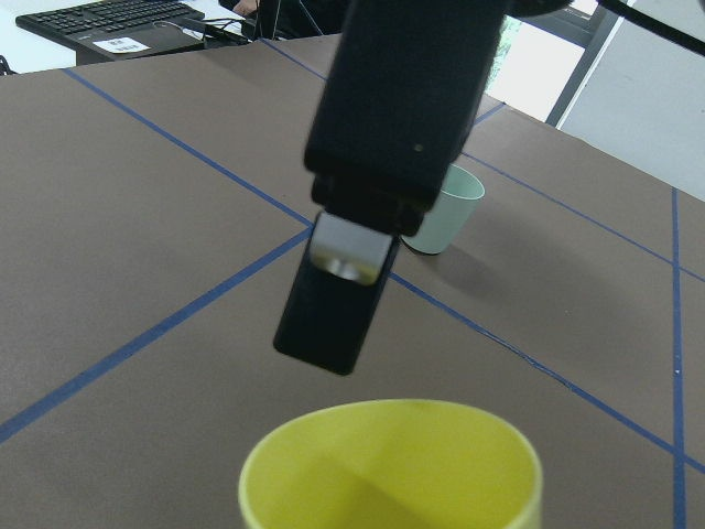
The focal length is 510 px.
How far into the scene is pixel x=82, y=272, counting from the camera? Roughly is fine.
40 cm.
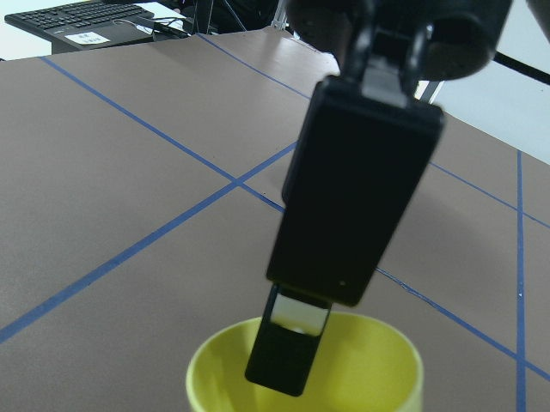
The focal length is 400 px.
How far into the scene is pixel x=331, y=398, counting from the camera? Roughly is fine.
18 cm.
